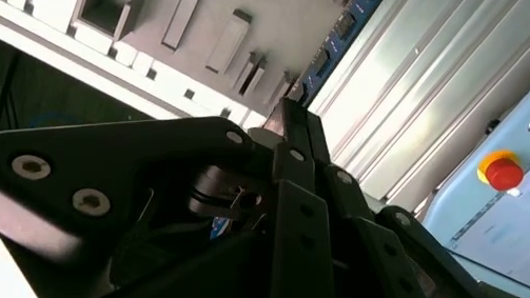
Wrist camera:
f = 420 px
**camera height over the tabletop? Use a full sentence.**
The camera is 376 millimetres above the tabletop.

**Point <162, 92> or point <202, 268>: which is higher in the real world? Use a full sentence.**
The one that's higher is point <202, 268>.

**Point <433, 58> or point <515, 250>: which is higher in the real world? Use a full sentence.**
The one that's higher is point <515, 250>.

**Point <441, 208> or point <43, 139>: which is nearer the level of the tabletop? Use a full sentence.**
The one that's lower is point <441, 208>.

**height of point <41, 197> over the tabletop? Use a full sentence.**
Measured up from the tabletop, point <41, 197> is at 321 millimetres.

